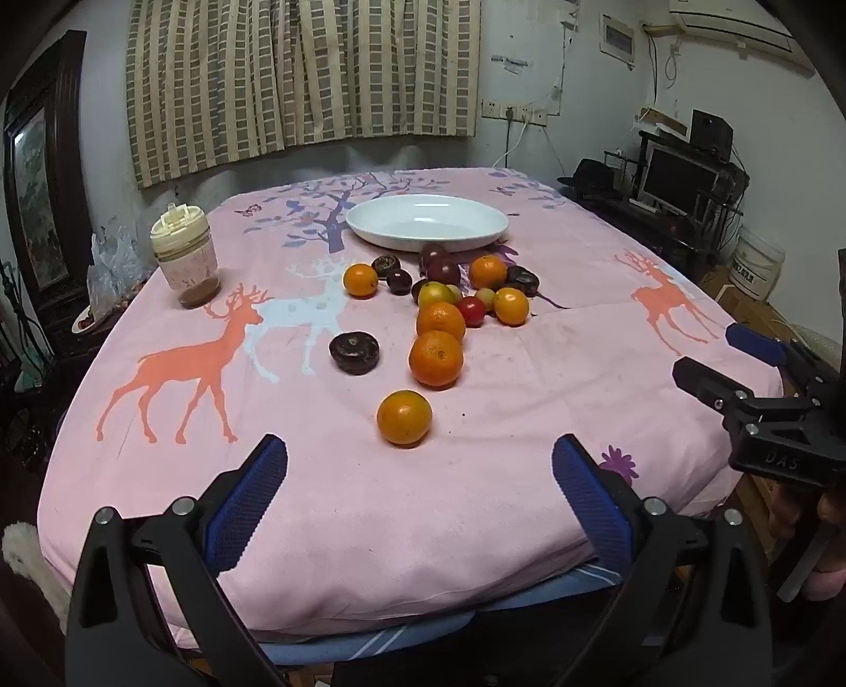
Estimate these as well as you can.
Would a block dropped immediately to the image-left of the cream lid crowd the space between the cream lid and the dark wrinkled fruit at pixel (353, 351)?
no
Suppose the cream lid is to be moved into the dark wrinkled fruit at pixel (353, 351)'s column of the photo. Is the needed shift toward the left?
no
